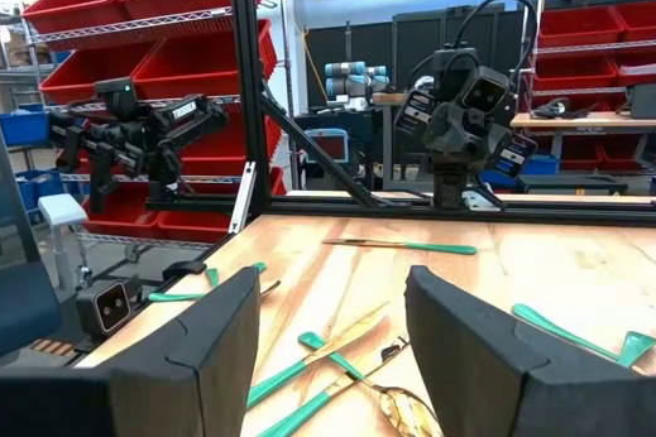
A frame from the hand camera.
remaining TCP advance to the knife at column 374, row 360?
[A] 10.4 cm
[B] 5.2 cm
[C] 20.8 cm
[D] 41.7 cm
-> C
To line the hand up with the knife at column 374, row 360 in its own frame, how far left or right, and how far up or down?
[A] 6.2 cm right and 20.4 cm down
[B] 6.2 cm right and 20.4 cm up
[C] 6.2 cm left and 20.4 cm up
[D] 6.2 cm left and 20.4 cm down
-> A
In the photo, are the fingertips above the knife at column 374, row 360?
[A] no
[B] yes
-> B
